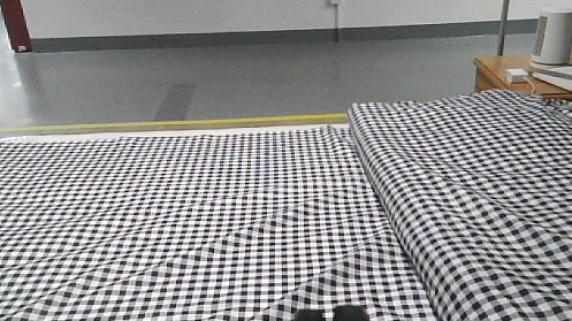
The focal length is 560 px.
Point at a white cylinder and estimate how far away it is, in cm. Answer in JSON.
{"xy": [553, 50], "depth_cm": 191.5}
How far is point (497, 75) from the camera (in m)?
1.901
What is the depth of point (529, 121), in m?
1.241
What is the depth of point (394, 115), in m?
1.371
